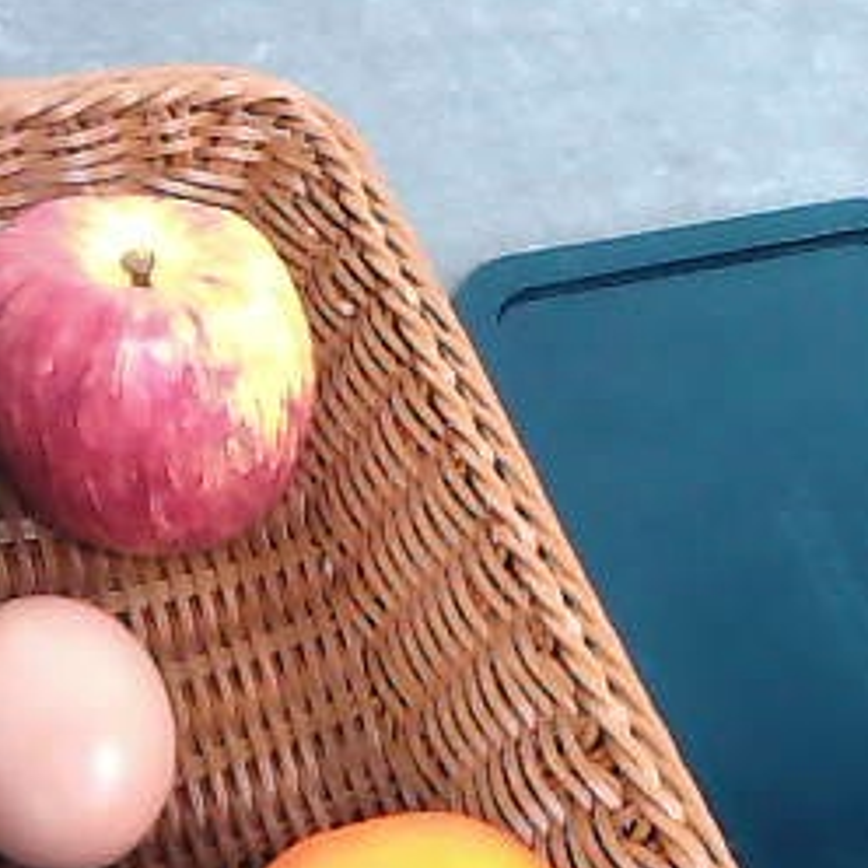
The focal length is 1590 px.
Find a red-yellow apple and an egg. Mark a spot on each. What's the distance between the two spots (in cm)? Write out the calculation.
Red-yellow apple: pixel (141, 365), depth ~ 31.5 cm
Egg: pixel (54, 719), depth ~ 30.1 cm
Difference across the image ~ 7.0 cm
Depth difference = 31.5 - 30.1 = 1.4 cm
Distance = sqrt(difference across the image**2 + depth difference**2) = sqrt(7.0**2 + 1.4**2) = 7.1 cm
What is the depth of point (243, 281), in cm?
33.0
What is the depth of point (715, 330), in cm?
46.0
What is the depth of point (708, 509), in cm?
42.6
